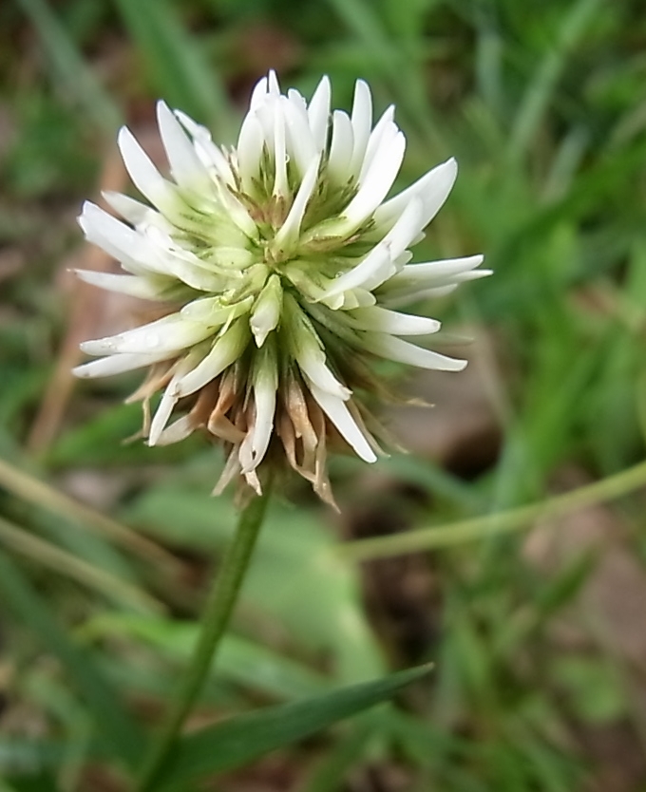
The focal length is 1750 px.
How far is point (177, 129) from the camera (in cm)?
8.9
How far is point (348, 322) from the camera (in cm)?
8.7
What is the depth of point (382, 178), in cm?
8.5
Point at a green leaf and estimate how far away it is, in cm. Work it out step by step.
Location: (274, 728)
Edge pixels: (165, 770), (429, 668)
Size in the image = sqrt((429 - 165)**2 + (770 - 668)**2) = 283 px
True size ~ 1.6 cm
Depth = focal length * true size / size in the image = 1750 * 1.6 / 283 = 9.9 cm
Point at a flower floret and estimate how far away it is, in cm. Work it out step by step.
Location: (273, 277)
Edge pixels: (219, 490), (326, 80)
Size in the image = sqrt((326 - 219)**2 + (490 - 80)**2) = 424 px
True size ~ 2.1 cm
Depth = focal length * true size / size in the image = 1750 * 2.1 / 424 = 8.7 cm
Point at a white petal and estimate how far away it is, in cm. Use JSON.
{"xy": [151, 338], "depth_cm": 8.5}
